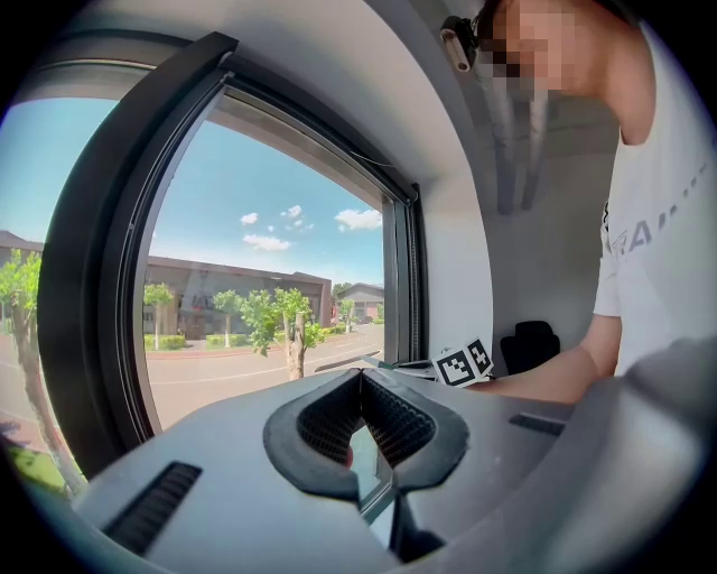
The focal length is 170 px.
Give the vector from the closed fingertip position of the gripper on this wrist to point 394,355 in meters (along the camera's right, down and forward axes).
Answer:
(0.143, 0.264, 0.614)

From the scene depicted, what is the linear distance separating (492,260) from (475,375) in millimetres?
1546

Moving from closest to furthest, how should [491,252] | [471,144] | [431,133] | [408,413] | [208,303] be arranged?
[408,413], [208,303], [431,133], [471,144], [491,252]

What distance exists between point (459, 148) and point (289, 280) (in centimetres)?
79.5

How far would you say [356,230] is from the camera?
2.016 ft

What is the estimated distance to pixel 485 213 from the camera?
1362mm

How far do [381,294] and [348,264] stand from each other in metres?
0.228

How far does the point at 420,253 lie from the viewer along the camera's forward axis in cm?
73.3

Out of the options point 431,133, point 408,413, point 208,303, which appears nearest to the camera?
point 408,413

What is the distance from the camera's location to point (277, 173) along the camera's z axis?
0.371m

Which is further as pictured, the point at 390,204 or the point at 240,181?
the point at 390,204

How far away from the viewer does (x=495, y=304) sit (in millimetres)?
1260

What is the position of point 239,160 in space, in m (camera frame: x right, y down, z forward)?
(-0.286, -0.293, 0.292)

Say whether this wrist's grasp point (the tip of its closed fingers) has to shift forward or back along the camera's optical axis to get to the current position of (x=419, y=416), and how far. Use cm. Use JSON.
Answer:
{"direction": "back", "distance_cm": 5.1}

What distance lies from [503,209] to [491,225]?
198mm

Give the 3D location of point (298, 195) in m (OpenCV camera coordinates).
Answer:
(-0.176, -0.253, 0.427)

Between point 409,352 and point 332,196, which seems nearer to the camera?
point 332,196

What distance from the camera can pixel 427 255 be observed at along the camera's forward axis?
2.399 ft

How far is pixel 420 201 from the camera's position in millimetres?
759

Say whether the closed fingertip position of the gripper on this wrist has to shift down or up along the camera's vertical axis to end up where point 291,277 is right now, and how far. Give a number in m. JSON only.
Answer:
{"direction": "up", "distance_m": 0.075}

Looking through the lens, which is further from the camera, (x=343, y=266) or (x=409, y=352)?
(x=409, y=352)

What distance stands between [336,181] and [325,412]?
0.630 meters

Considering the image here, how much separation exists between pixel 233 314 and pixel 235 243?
6.05 inches

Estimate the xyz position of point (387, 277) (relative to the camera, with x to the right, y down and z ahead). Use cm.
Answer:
(11.8, -3.8, 77.4)

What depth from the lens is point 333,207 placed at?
527 mm

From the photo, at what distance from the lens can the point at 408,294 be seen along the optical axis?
0.714m

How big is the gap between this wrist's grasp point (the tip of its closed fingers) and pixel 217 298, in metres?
0.357
